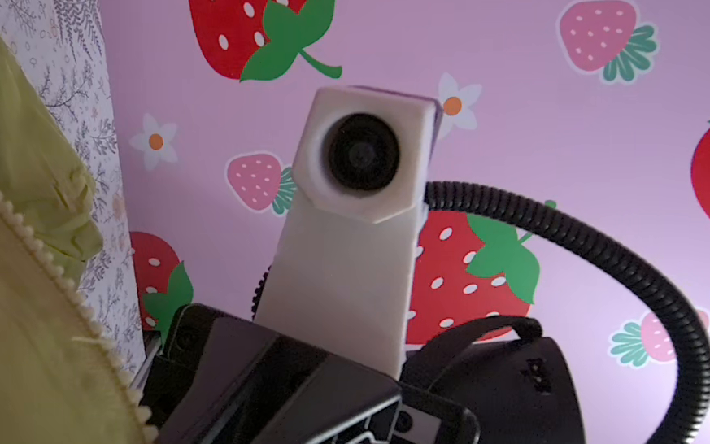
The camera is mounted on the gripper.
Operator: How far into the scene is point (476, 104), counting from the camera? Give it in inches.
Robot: 26.3 inches
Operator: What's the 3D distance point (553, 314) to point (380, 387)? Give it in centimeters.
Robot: 62.0 centimeters
